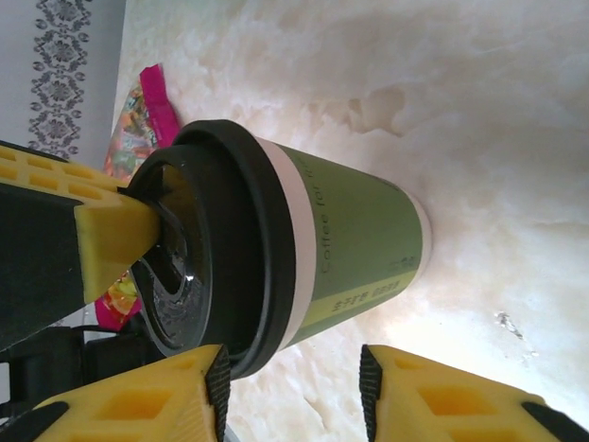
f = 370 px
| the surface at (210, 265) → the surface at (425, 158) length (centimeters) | 13.6 |
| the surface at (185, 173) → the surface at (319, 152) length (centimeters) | 15.1 |
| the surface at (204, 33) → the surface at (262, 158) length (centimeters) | 31.8 |
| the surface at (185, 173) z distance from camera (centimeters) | 10.8 |
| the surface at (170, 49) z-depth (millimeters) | 430 |
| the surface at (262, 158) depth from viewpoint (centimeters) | 11.0 |
